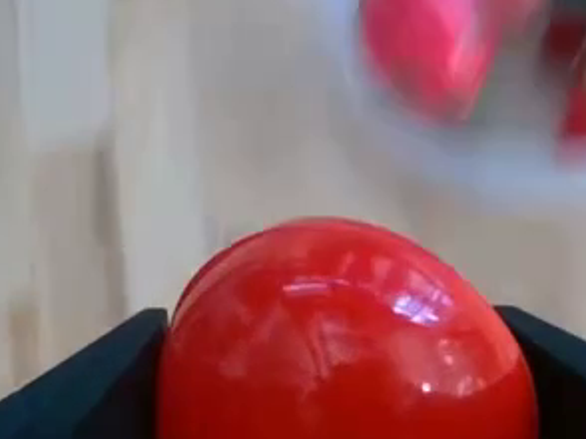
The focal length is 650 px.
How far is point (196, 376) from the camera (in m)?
0.084
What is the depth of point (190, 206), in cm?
29.0
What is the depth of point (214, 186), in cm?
29.0
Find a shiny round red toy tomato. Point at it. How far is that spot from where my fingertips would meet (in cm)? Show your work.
Where the fingertips would meet: pixel (330, 339), depth ≈ 10.9 cm
Shiny round red toy tomato: pixel (349, 410), depth ≈ 7.7 cm
Forward = object depth - fingertip depth = 7.7 - 10.9 = -3.2 cm
Right of the fingertips ≈ -0.1 cm
Down from the fingertips ≈ 0.3 cm
Straight-line distance = sqrt(forward^2 + right^2 + down^2) = sqrt((-3.2)^2 + (-0.1)^2 + 0.3^2) = 3.2 cm
